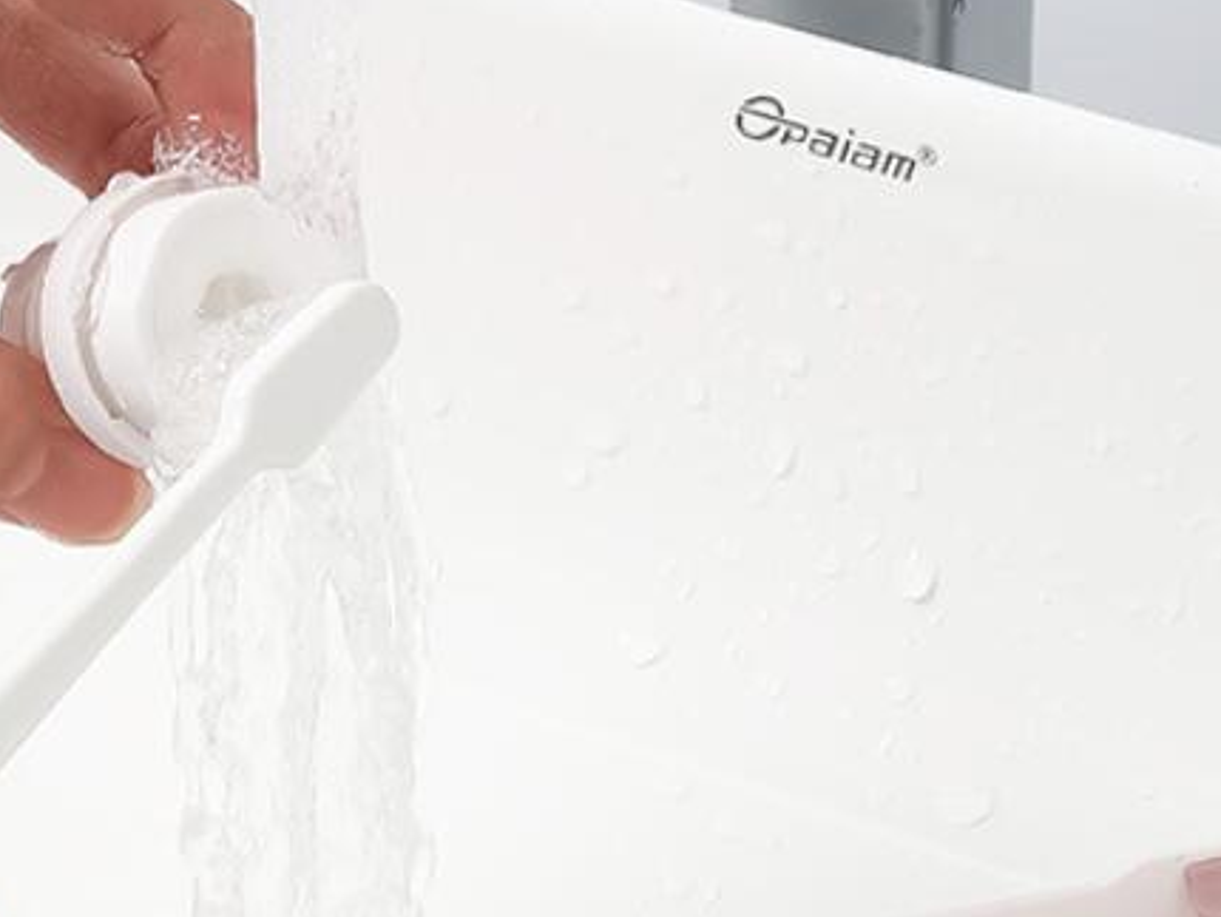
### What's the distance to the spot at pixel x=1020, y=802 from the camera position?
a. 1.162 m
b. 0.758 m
a

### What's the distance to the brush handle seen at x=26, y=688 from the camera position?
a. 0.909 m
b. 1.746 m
a

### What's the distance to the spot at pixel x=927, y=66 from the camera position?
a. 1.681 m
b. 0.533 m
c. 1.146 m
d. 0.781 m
c

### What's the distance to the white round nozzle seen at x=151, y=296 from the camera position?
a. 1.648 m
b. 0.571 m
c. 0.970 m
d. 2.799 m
c

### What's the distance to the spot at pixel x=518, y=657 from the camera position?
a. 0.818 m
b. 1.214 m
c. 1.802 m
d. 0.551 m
b

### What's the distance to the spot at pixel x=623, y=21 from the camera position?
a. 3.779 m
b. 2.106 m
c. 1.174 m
c

